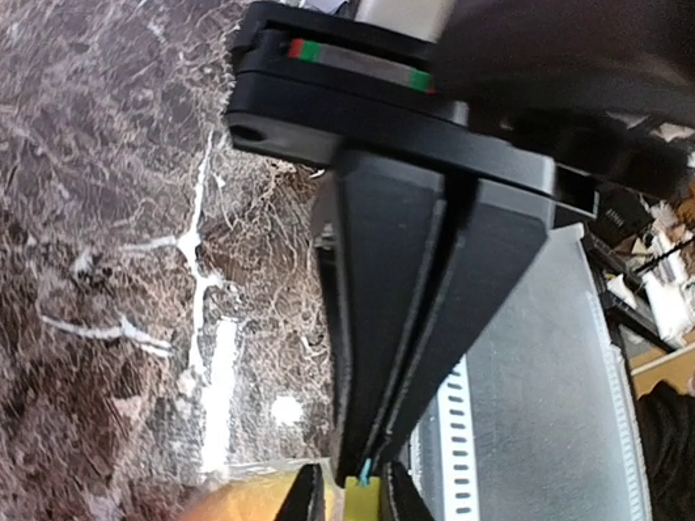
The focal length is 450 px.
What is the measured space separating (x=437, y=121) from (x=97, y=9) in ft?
1.157

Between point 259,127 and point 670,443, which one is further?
point 670,443

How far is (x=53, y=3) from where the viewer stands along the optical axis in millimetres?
262

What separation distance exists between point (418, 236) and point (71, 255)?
20.1 cm

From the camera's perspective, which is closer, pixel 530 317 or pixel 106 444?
pixel 106 444

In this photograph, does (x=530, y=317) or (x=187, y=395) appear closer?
(x=187, y=395)

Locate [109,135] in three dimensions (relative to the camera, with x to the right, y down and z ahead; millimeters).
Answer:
(-153, -79, 253)

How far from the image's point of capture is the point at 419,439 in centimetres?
29.4

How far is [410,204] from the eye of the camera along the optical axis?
8.3 centimetres

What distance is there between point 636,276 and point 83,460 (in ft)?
3.137

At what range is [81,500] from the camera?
0.516 ft

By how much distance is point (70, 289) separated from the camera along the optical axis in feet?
0.653

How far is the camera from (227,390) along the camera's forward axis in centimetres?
23.1

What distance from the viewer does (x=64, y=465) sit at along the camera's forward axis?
0.526 feet

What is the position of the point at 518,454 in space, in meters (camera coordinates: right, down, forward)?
(0.150, 0.171, 0.351)

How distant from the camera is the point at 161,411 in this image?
203 mm

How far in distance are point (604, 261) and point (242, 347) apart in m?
0.694

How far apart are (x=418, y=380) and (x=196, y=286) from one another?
187 mm

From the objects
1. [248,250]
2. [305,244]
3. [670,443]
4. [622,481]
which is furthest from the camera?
[670,443]

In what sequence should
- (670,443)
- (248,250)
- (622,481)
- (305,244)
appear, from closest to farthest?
(248,250), (305,244), (622,481), (670,443)

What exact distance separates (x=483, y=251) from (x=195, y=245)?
210mm

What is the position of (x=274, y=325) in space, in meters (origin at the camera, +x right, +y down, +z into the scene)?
(-0.044, 0.039, 0.269)

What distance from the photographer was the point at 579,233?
723 mm
